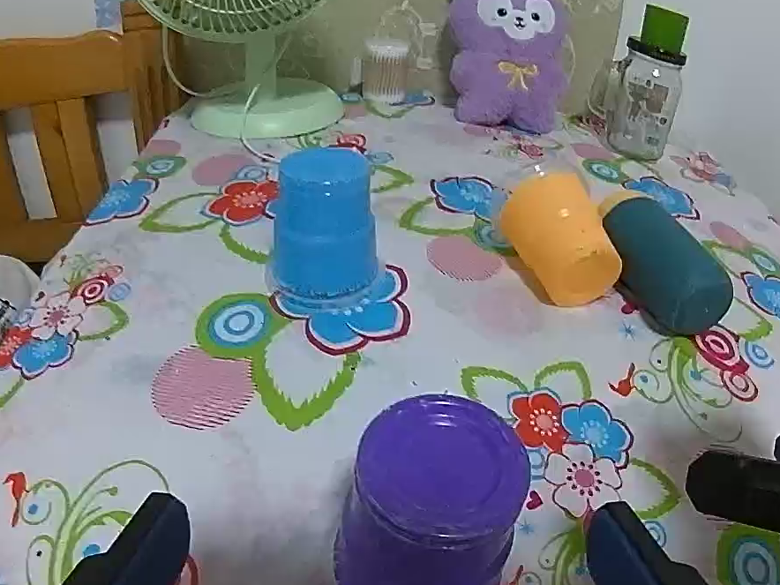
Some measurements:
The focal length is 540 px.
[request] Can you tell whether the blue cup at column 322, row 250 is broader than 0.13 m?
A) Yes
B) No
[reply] B)
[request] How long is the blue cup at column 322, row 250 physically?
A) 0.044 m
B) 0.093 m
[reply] B)
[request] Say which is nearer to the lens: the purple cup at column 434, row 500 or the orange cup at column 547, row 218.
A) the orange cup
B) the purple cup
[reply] B)
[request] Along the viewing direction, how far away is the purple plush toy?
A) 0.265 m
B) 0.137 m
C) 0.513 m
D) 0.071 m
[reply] C)
